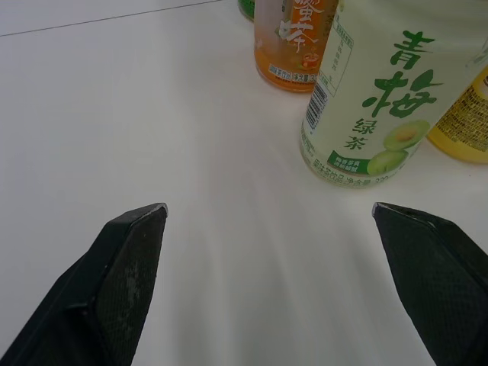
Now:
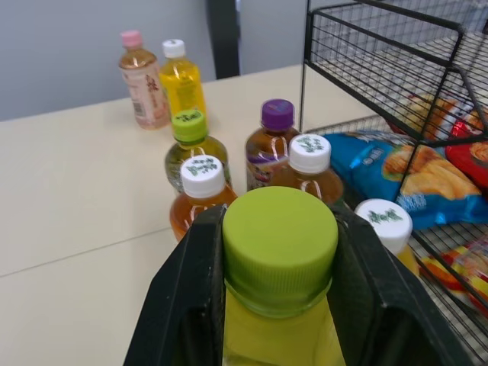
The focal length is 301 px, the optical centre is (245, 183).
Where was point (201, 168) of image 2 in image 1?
out of view
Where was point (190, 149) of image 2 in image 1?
out of view
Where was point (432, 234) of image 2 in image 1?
out of view
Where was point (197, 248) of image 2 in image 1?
on the gripper
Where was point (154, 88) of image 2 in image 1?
out of view
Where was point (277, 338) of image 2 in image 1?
moved
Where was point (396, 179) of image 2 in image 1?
out of view
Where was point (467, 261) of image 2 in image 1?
out of view
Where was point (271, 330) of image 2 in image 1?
moved
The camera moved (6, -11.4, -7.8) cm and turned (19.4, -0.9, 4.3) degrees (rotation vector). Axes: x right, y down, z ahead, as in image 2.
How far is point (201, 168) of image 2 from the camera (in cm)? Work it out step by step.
Match in image 1: out of view, so can't triangulate
Depth ≈ 21.2 cm
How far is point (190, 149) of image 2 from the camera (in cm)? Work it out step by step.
Match in image 1: out of view, so can't triangulate
Depth ≈ 27.5 cm
